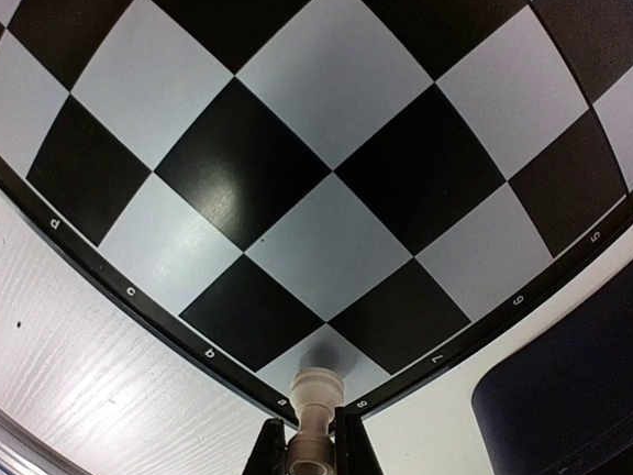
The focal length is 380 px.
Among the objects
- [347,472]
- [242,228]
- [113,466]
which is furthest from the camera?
[113,466]

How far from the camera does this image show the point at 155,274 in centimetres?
10.1

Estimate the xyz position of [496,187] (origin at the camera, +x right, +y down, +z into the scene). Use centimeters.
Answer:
(4.6, -1.3, 8.8)

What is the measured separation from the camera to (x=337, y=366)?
115mm

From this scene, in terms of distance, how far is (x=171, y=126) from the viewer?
0.082 meters

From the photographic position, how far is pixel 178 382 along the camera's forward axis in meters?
0.143

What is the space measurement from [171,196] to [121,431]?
152 millimetres

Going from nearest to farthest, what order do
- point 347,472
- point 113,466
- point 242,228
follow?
point 347,472 → point 242,228 → point 113,466

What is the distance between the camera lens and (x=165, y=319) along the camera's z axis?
0.354 ft

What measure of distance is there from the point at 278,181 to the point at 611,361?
0.125 m

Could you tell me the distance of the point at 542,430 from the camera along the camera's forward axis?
4.04 inches

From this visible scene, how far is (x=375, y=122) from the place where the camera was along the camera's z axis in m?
0.082

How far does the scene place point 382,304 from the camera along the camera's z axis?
0.104 m

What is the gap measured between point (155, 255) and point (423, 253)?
73mm

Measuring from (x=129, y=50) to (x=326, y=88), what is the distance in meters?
0.048

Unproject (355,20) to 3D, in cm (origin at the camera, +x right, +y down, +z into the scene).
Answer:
(0.8, -4.7, 7.2)

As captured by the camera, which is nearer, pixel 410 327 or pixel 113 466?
pixel 410 327

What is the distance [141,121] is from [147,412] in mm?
139

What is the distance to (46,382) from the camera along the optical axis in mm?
152

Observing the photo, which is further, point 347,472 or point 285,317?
point 285,317

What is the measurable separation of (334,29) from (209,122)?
3.5cm

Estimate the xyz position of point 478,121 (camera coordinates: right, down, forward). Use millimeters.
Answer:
(38, -27, 81)

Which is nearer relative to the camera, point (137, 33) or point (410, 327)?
point (137, 33)
